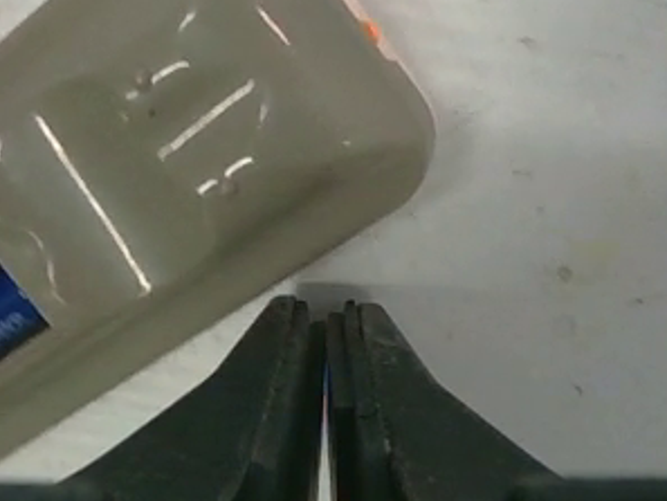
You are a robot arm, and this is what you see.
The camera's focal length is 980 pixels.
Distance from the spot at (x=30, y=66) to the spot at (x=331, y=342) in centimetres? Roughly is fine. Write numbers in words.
five centimetres

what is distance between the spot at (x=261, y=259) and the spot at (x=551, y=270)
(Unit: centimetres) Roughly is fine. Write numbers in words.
four centimetres

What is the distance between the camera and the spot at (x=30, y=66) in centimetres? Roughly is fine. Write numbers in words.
thirteen centimetres

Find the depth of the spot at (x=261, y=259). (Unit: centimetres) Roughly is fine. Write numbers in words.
fourteen centimetres

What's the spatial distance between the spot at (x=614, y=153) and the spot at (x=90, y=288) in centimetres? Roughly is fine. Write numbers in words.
seven centimetres

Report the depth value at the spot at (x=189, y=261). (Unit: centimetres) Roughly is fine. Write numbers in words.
thirteen centimetres

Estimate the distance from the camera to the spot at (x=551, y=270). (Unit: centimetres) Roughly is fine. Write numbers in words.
fourteen centimetres

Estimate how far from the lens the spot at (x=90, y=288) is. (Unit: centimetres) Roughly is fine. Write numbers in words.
thirteen centimetres

